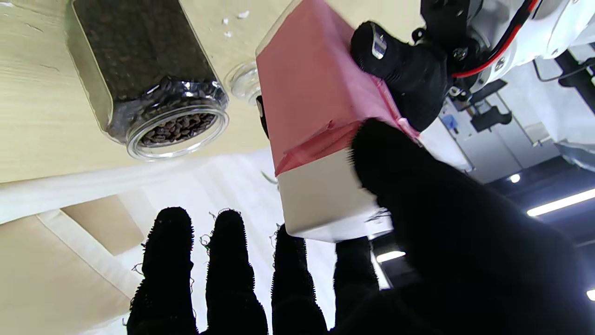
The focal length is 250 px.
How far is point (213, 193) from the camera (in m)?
0.704
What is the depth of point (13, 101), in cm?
27.7
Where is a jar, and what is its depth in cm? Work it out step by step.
Location: (155, 92)
Edges: (86, 94), (202, 48)
Apparent span = sqrt((202 - 86)^2 + (94 - 48)^2) = 125 px
Actual span ≈ 10.7 cm
Distance from the camera = focal length * actual span / apparent span = 250 * 10.7 / 125 = 21.4 cm
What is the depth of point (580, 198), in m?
3.086
